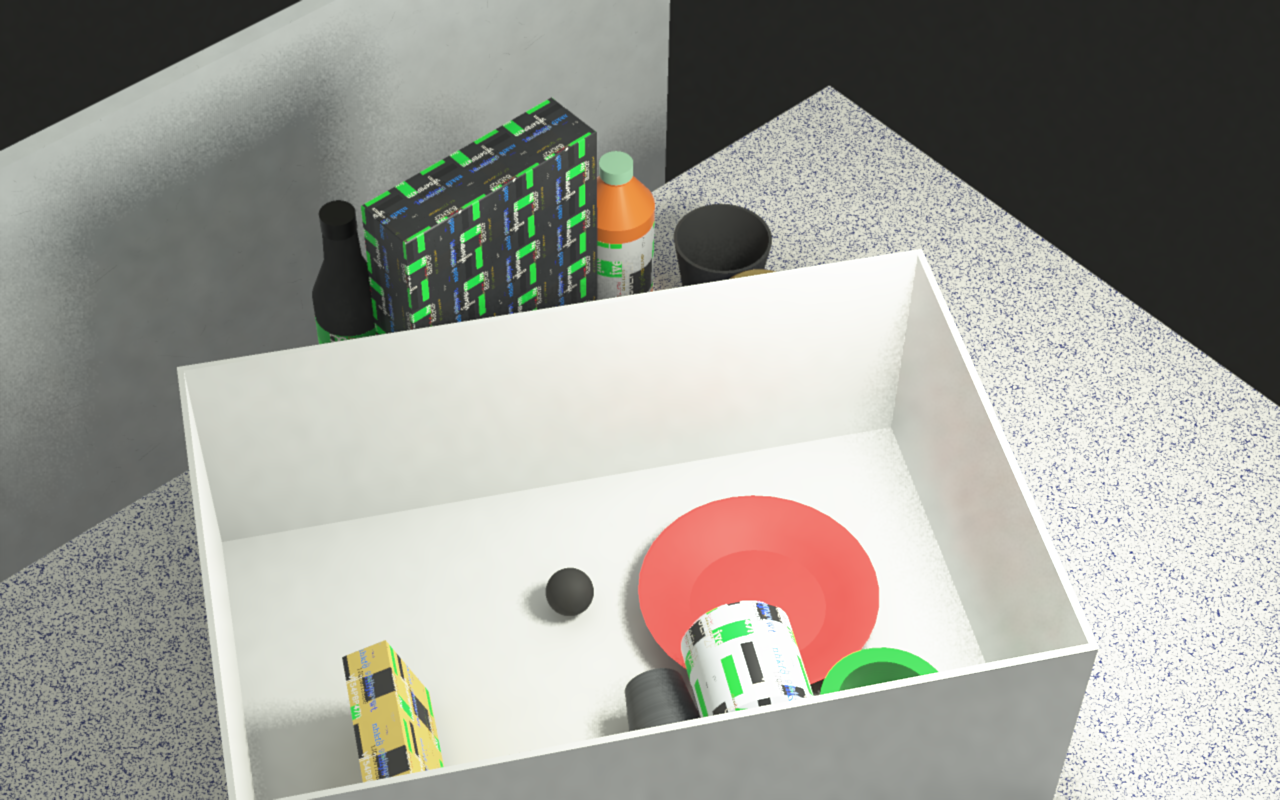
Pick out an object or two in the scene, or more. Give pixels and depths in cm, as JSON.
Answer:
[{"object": "plate", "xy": [765, 568], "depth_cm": 180.4}, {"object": "box", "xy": [489, 227], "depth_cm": 175.9}]

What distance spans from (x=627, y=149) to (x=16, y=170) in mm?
816

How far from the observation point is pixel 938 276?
204.0 centimetres

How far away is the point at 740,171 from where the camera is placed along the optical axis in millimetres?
2132

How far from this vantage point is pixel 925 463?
1.825m

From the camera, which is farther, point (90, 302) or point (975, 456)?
point (90, 302)

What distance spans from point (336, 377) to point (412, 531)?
188 millimetres

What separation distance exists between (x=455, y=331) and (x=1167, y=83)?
2048mm

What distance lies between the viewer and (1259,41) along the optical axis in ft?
11.496

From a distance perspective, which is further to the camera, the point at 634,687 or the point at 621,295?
the point at 621,295

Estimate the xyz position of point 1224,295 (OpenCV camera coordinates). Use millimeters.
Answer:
(847, -151, 3127)

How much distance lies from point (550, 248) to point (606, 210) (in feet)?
0.313

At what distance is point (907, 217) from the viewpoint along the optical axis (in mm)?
2092

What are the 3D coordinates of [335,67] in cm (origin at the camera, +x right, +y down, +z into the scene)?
(-29.4, -32.2, 208.8)

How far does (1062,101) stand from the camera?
3.402 metres

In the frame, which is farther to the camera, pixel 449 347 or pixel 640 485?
pixel 640 485

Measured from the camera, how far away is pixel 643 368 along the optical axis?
177.8cm

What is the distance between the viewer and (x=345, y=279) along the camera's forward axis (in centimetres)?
179.0
